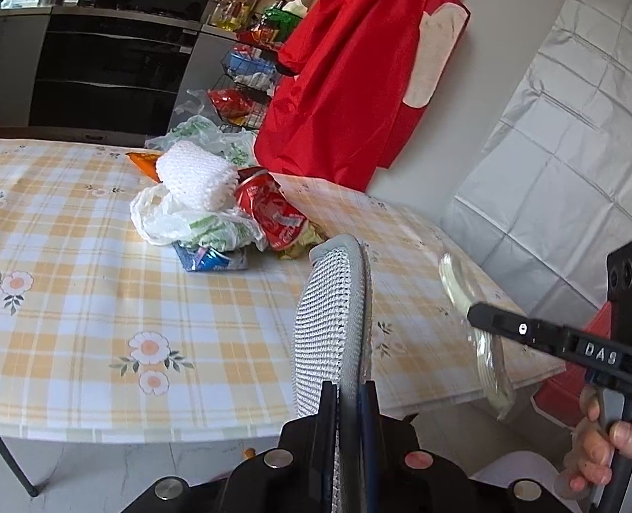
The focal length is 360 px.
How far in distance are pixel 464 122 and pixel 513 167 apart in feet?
0.65

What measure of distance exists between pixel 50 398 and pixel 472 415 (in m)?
1.22

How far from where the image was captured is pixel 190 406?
0.857ft

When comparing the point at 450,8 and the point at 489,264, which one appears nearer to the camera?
the point at 450,8

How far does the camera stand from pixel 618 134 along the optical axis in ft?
2.28

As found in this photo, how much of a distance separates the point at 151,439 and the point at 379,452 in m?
0.23

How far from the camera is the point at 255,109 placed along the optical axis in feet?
4.84

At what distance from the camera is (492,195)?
3.144ft

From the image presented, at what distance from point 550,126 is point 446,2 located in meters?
0.47

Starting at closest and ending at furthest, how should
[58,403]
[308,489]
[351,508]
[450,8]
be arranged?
[308,489], [351,508], [58,403], [450,8]

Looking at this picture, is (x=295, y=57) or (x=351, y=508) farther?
(x=295, y=57)

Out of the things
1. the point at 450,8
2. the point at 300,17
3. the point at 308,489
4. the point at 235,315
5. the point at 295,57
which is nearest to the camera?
the point at 308,489

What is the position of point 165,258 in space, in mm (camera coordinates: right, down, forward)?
(-182, -1, 405)

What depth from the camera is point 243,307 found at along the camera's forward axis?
38.9 centimetres

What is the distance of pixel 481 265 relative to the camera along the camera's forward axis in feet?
3.34

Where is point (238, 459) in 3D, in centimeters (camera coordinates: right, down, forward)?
(-18.4, 45.0, 69.5)

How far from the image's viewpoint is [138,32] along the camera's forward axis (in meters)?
1.46

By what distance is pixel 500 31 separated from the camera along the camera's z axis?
2.352 feet

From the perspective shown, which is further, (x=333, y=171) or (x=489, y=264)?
(x=489, y=264)

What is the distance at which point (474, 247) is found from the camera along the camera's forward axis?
1023mm

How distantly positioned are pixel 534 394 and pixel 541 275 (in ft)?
1.42

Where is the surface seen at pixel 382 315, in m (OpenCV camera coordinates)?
(0.093, 0.081, 0.485)

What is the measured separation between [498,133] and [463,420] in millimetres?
933
